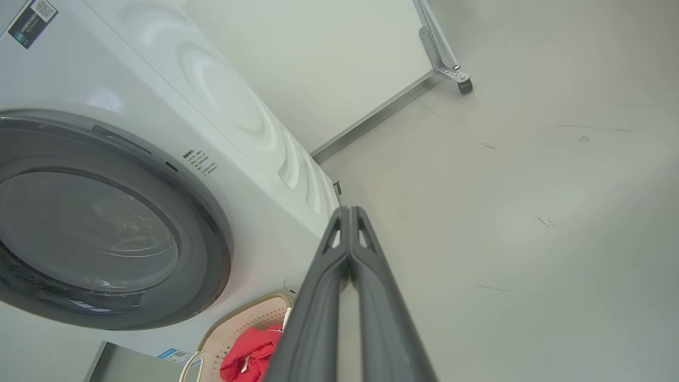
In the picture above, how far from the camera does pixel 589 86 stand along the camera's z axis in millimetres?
586

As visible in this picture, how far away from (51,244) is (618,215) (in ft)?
3.410

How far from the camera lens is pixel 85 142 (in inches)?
12.80

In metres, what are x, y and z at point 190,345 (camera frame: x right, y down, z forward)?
(-0.405, 0.371, 0.692)

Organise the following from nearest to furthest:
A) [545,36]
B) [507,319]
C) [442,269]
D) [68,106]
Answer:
[68,106] < [507,319] < [442,269] < [545,36]

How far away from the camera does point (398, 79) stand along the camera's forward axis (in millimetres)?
958

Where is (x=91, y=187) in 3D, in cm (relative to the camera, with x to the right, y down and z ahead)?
(-40.6, -3.7, 41.0)

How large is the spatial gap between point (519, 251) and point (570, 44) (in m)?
0.688

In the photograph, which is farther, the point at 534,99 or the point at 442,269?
the point at 534,99

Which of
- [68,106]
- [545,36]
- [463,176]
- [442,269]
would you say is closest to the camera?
[68,106]

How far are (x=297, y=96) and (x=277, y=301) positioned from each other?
0.722 metres

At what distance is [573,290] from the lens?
385mm

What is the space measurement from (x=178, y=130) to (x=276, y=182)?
0.648ft

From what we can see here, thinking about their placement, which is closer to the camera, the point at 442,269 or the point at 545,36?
the point at 442,269

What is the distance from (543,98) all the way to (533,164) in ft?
0.768

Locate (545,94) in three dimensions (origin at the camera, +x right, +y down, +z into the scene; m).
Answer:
(0.543, -0.302, 0.654)

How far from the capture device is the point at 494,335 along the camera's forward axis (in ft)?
1.354

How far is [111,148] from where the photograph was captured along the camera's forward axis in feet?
1.110

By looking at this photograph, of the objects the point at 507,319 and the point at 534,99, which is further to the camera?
the point at 534,99

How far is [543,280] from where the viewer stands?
0.417 metres

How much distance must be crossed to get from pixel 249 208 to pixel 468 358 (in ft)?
1.496

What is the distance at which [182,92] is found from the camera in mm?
403

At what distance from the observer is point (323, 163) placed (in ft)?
3.789
